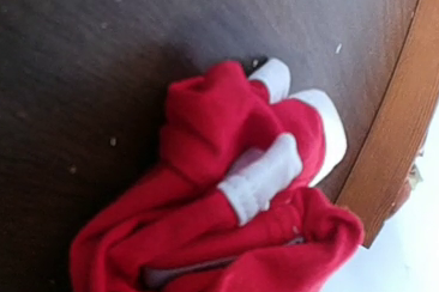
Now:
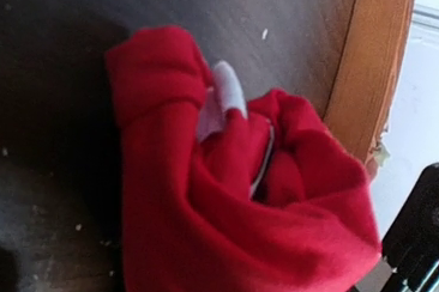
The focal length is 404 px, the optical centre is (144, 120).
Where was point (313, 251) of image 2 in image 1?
moved
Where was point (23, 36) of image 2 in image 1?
[151, 25]
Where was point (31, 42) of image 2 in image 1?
[157, 32]
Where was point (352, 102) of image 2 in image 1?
[396, 123]
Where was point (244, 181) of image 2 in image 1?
moved
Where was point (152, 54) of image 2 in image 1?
moved
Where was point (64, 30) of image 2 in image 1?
[186, 24]
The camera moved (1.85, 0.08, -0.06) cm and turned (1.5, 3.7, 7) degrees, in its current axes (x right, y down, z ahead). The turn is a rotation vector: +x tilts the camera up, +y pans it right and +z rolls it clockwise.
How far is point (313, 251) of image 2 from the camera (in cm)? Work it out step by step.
Same point in image 1: it moved, so can't triangulate
Estimated depth ≈ 7.4 cm
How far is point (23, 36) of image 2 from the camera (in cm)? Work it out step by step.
Same point in image 1: (151, 25)
Lens distortion: too large to triangulate
Estimated depth ≈ 7.7 cm
